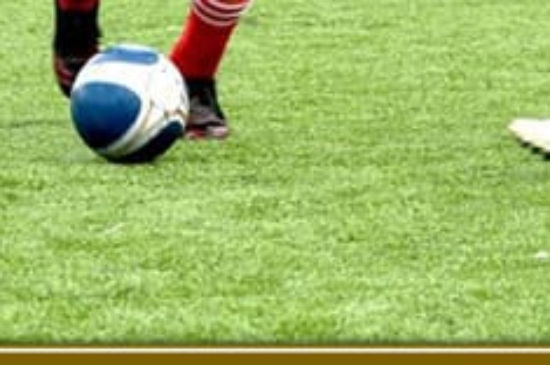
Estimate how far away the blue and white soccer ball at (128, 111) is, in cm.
648.4
